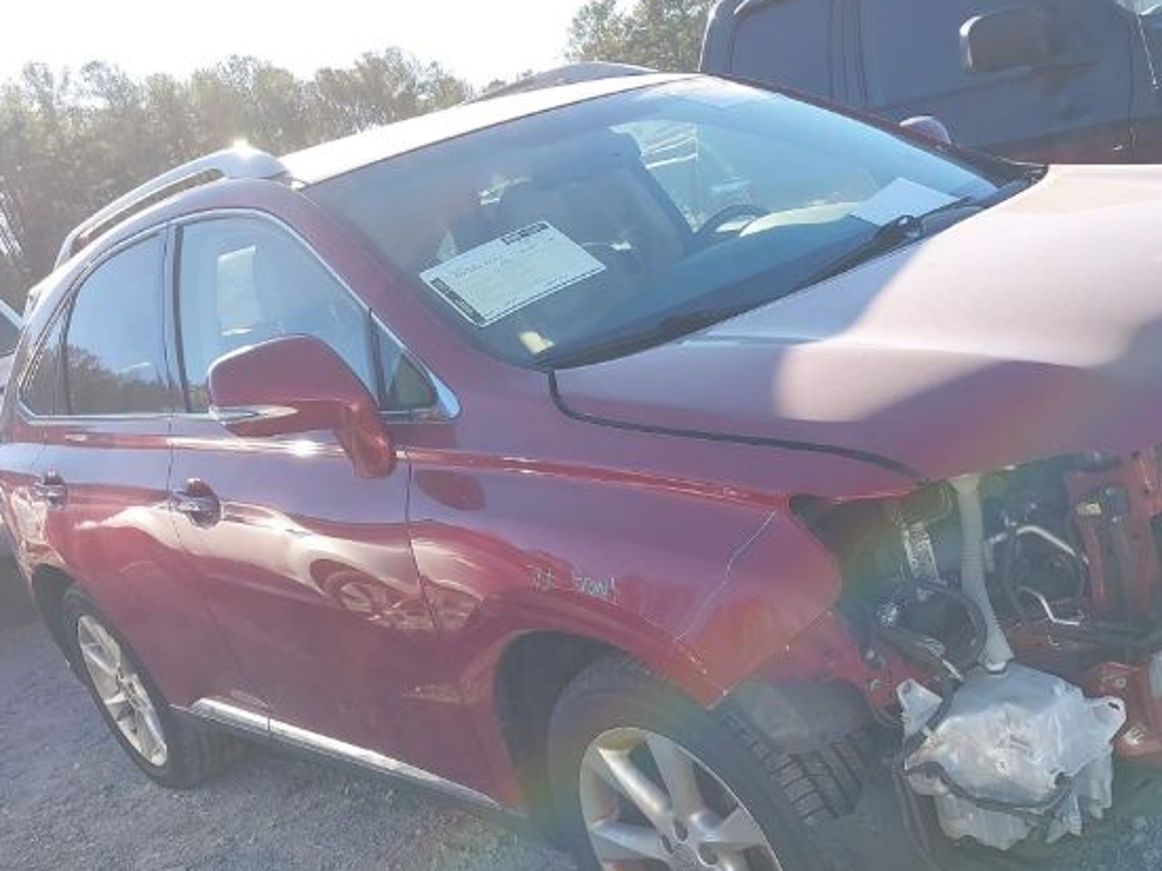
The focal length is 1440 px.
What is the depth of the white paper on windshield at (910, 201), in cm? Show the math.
Endpoints: (855, 215), (950, 194)
True span ≈ 24.4 cm
Span in the image = √((950 − 855)² + (215 − 194)²) = 97 px
Distance from the camera = focal length × true span / span in the image = 1440 × 24.4 / 97 = 362.2 cm
